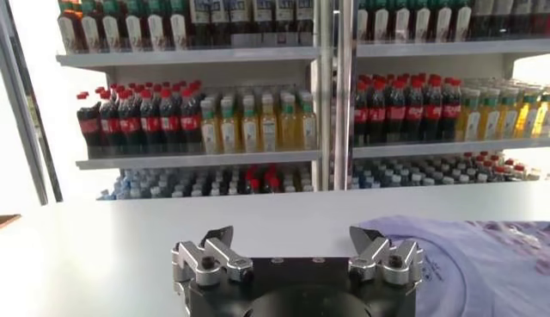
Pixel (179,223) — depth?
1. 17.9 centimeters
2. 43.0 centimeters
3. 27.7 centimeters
2.
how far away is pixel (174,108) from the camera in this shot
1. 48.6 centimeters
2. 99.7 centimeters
2.
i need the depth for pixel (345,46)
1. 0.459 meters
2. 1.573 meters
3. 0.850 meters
3.
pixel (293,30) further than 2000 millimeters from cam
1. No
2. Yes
1.
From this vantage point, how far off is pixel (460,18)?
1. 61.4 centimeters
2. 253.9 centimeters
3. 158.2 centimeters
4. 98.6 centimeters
4.
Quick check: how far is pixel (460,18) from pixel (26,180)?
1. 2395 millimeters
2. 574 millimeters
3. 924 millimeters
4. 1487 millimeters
1.
